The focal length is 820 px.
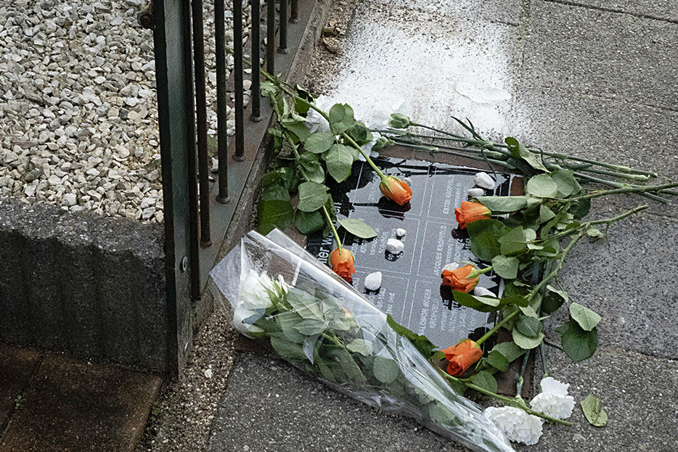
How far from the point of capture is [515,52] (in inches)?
129

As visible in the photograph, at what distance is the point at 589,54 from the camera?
3.30 meters

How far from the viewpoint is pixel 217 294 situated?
211cm

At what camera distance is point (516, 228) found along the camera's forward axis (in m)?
2.28

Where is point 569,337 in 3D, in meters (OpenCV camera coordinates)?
(0.59, 0.29, 2.13)

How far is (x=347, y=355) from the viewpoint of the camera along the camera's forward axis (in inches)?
77.9

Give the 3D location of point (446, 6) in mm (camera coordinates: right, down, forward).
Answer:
(458, -941, 3515)

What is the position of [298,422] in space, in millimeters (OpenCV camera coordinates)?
(-97, 473, 1980)

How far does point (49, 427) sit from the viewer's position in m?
1.91

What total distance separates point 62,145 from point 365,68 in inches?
49.5

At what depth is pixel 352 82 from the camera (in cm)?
306

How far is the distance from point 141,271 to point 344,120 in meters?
0.90

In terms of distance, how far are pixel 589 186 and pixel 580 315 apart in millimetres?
675

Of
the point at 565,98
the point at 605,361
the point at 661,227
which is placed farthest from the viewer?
the point at 565,98

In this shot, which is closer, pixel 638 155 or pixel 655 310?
pixel 655 310

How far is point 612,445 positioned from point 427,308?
22.4 inches

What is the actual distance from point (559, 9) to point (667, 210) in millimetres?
1243

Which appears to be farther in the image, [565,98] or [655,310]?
[565,98]

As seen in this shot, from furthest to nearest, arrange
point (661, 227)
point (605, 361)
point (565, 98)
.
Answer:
point (565, 98), point (661, 227), point (605, 361)

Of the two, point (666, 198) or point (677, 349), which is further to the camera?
point (666, 198)

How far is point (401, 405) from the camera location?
78.4 inches

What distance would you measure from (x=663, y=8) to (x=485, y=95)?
1.14 metres

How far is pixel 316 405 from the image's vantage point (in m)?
2.02
